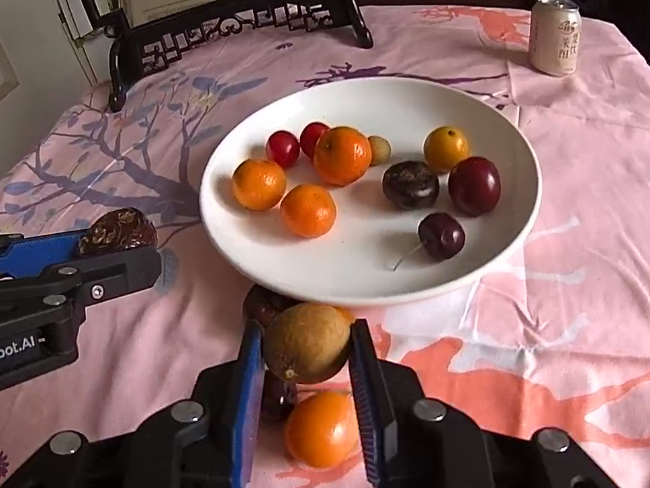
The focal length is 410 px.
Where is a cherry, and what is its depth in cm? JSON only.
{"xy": [441, 235], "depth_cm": 24.4}
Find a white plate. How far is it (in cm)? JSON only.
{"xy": [450, 281], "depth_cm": 21.4}
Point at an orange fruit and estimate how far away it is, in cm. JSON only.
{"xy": [322, 429], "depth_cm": 18.0}
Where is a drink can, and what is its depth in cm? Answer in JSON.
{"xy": [557, 35], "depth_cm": 37.3}
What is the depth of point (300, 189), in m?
0.28
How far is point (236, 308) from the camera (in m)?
0.27
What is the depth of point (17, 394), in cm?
23.8
